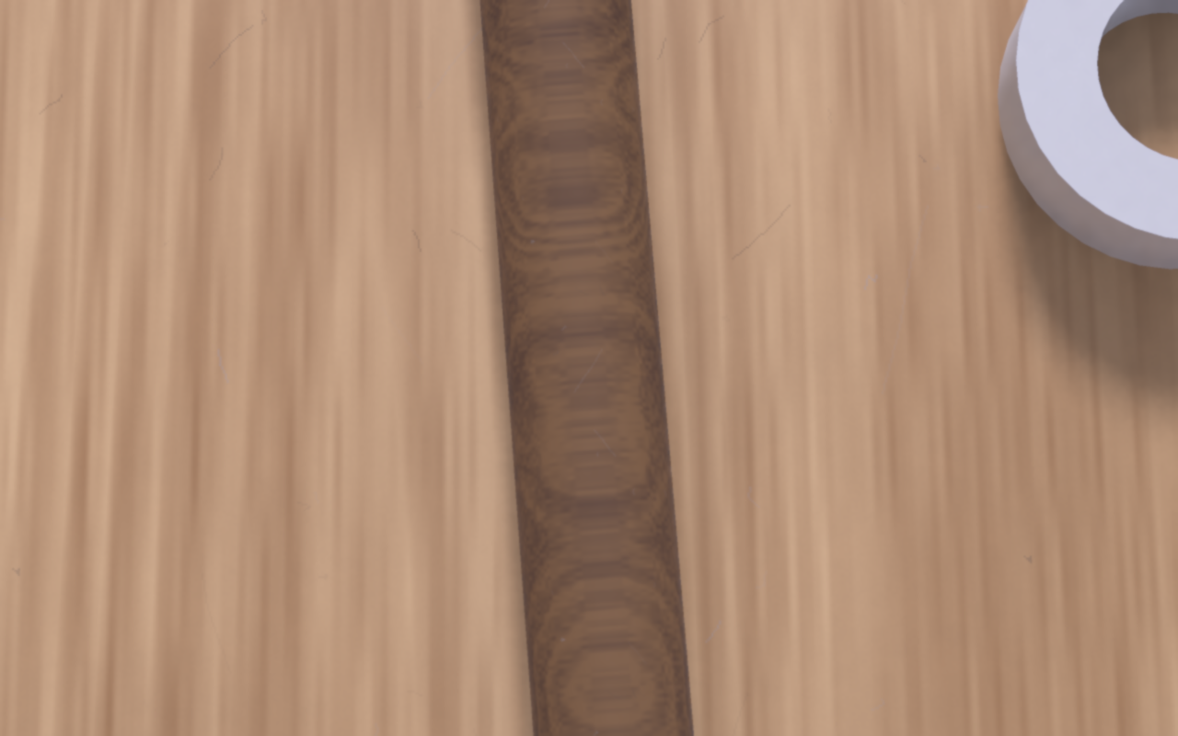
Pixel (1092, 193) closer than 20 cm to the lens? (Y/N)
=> N
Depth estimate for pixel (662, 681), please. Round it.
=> Roughly 38 cm.
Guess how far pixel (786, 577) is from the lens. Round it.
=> The depth is 40 cm.
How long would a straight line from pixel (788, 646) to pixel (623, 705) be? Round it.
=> Roughly 4 cm.
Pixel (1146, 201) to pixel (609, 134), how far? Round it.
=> Straight line: 9 cm.
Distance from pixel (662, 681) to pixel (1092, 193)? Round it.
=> About 10 cm.
